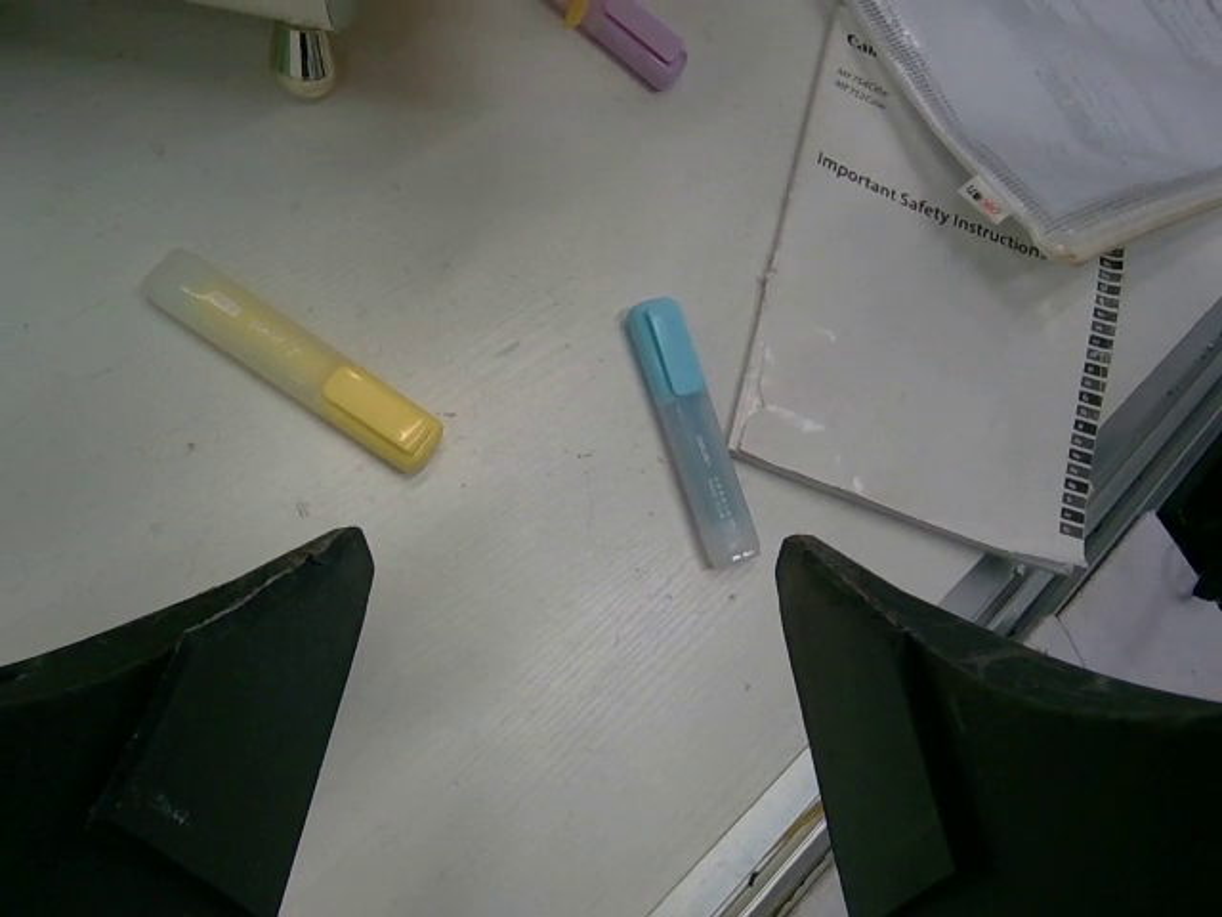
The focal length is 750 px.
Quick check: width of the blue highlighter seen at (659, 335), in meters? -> 0.022 meters
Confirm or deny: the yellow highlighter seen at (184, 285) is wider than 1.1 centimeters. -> yes
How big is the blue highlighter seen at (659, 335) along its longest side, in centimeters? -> 11.6 centimeters
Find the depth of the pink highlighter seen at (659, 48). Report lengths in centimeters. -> 34.3 centimeters
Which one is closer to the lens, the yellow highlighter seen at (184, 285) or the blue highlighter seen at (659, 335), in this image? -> the yellow highlighter
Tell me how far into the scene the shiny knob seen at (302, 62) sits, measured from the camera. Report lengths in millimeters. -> 291 millimeters
